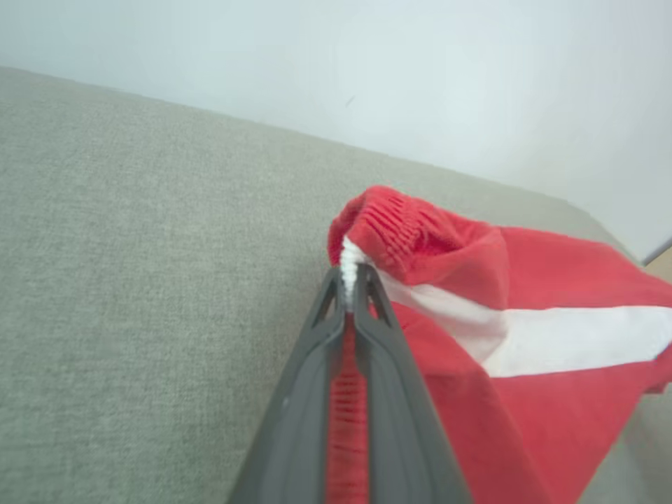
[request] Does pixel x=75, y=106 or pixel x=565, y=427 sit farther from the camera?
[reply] pixel x=75, y=106
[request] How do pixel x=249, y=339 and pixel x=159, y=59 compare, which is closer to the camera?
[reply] pixel x=249, y=339
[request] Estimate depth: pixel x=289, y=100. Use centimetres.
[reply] 53.6 centimetres
